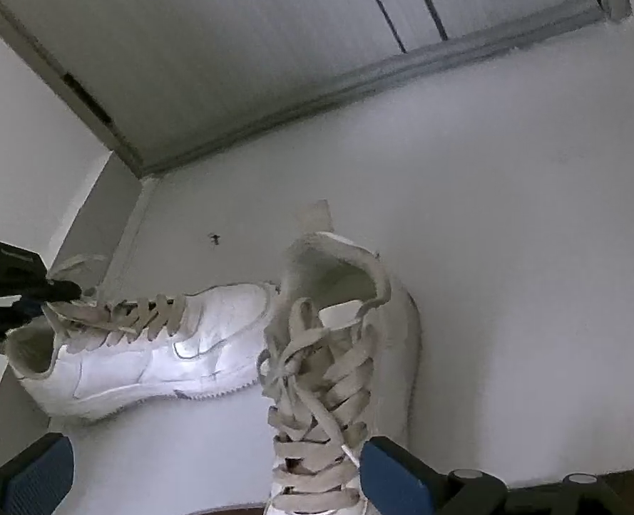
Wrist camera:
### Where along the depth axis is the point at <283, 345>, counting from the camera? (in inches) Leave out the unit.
12.4

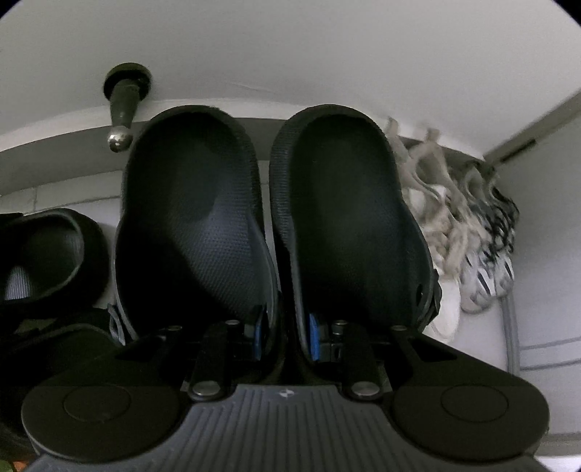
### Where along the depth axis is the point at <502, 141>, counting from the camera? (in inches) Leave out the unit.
13.8

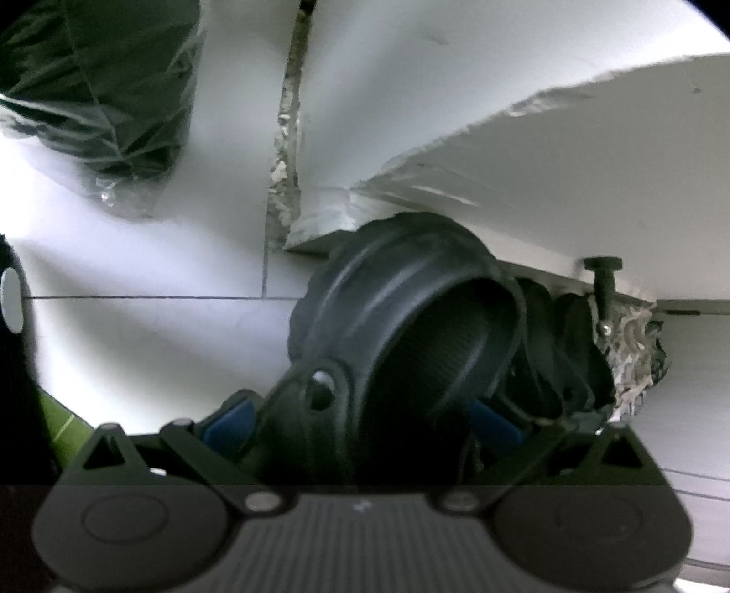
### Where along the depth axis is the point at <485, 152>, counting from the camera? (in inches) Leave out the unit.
4.0

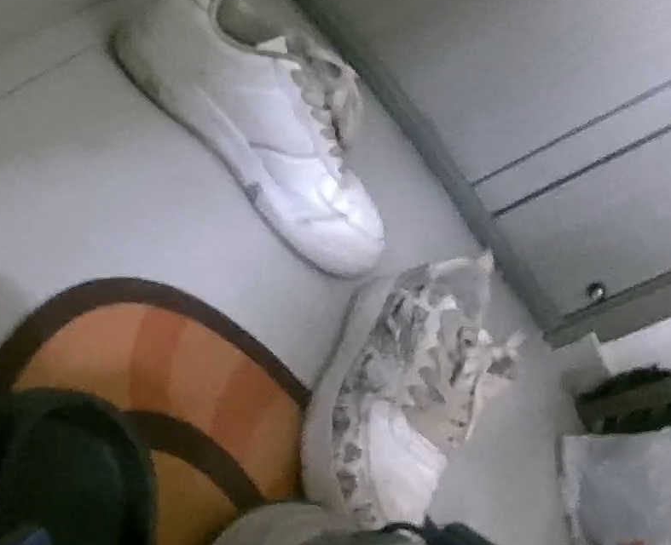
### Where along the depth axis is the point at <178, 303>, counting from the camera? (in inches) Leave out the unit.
15.3

